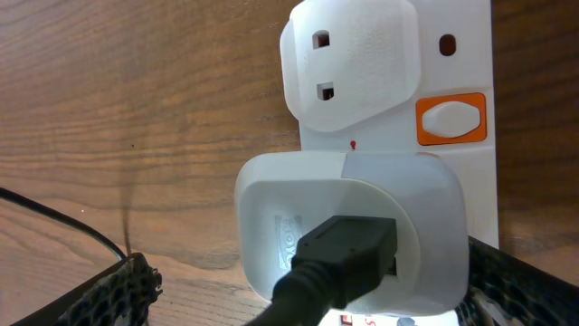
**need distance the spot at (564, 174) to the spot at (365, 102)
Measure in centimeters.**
7.5 centimeters

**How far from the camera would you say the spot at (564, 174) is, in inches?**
4.0 inches

